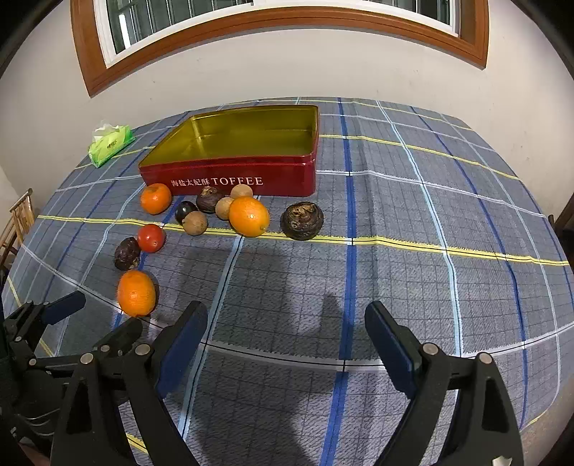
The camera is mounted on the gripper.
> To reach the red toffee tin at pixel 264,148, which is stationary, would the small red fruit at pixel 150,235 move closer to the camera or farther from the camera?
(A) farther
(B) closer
(A) farther
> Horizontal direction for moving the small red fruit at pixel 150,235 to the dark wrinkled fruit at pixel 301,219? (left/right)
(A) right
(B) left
(A) right
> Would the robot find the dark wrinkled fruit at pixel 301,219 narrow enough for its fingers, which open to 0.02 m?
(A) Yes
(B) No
(B) No
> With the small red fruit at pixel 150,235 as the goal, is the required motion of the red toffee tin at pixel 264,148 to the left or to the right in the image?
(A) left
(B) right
(A) left
